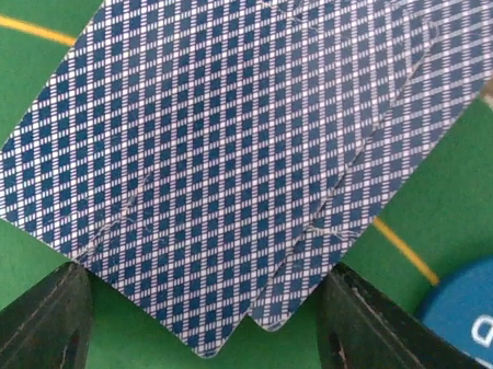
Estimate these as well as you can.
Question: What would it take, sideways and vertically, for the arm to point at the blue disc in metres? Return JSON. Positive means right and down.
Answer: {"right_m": 0.063, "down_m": 0.003}

